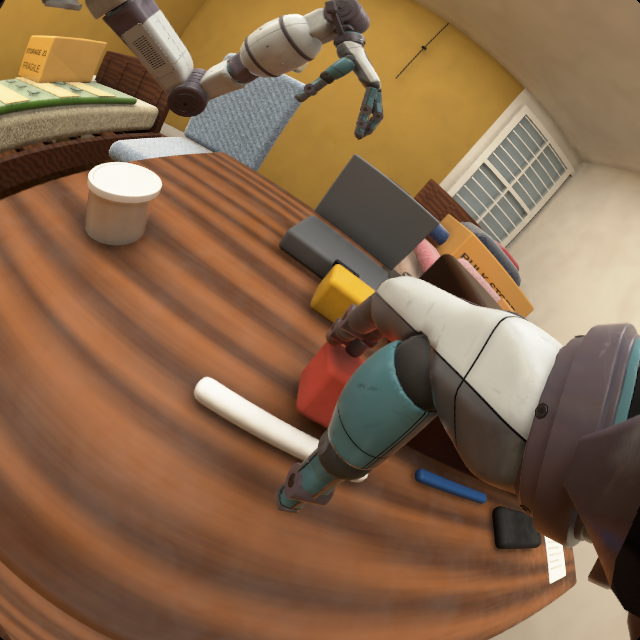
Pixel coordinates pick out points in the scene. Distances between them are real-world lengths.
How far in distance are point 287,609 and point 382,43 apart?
10.779 ft

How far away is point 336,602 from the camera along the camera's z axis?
13.5 centimetres

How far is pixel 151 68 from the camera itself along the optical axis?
1.144 feet

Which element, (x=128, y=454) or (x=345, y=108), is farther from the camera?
(x=345, y=108)

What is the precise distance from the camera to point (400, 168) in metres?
2.310

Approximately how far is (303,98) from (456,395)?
1.900ft

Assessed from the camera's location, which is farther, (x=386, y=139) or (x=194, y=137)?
(x=386, y=139)

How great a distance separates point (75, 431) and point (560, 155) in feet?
11.875

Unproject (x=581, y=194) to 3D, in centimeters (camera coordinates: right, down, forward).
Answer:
(258.3, -124.0, 157.4)

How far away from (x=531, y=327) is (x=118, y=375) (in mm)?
254

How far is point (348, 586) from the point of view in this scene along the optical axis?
0.495 feet

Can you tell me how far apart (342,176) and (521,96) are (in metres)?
2.993

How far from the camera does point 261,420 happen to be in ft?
0.677

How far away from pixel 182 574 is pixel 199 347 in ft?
0.646

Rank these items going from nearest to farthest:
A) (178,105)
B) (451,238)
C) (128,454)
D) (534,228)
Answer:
(128,454), (178,105), (451,238), (534,228)

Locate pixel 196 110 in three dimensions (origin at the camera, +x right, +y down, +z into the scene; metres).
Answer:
(-0.327, -0.554, 0.515)

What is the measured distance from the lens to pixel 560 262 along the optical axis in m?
1.638

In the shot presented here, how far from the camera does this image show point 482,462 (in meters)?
0.061

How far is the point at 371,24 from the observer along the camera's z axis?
1466 mm

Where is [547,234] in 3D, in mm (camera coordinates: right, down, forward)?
(2229, -838, 1908)

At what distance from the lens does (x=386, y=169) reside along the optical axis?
234.5 cm

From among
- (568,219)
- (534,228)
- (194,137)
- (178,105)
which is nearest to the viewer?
(178,105)

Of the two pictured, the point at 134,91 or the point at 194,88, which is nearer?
the point at 194,88
